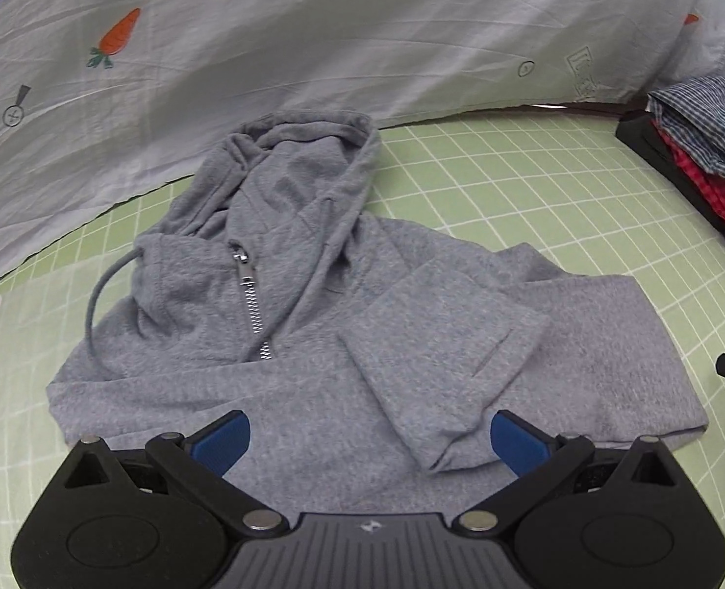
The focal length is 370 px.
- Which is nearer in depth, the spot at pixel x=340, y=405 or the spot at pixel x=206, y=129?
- Going with the spot at pixel x=340, y=405.
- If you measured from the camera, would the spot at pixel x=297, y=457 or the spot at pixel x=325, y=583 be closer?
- That's the spot at pixel x=325, y=583.
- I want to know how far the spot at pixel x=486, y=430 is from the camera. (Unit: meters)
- Close to 0.167 m.
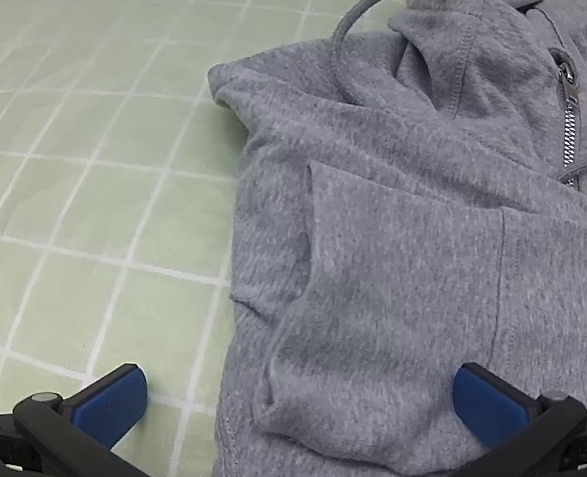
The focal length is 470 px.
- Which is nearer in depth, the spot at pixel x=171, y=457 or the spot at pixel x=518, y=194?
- Going with the spot at pixel x=171, y=457.
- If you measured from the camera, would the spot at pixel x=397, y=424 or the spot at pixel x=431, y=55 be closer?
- That's the spot at pixel x=397, y=424.
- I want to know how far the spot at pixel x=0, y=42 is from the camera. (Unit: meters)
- Close to 0.260 m.
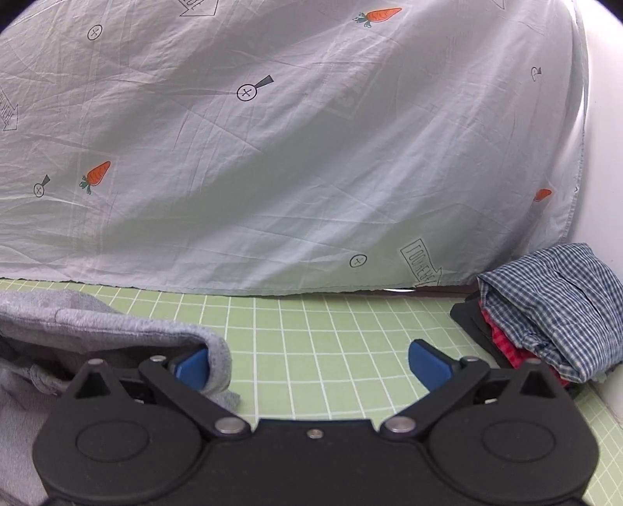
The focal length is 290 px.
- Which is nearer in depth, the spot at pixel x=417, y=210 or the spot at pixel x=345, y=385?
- Going with the spot at pixel x=345, y=385.
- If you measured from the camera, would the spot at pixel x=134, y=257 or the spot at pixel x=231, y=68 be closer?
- That's the spot at pixel x=231, y=68.
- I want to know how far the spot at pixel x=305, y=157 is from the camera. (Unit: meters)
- Close to 0.382 m.
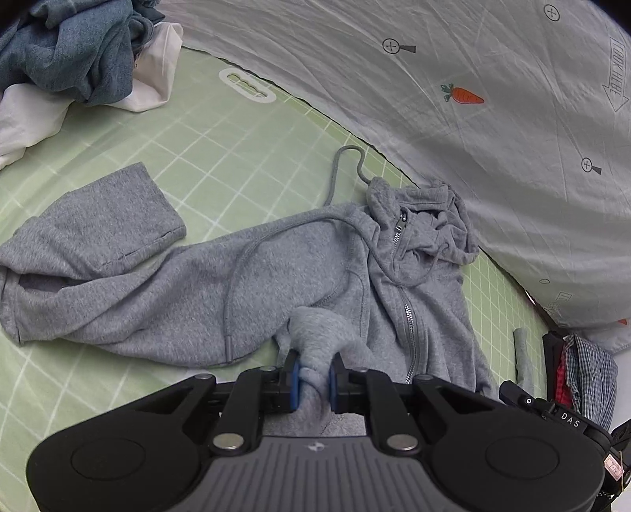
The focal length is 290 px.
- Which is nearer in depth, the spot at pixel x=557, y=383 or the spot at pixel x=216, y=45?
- Going with the spot at pixel x=216, y=45.
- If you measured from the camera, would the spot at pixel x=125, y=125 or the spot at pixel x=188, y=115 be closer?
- That's the spot at pixel x=125, y=125.
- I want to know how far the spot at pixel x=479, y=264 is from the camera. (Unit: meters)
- Close to 0.519 m.
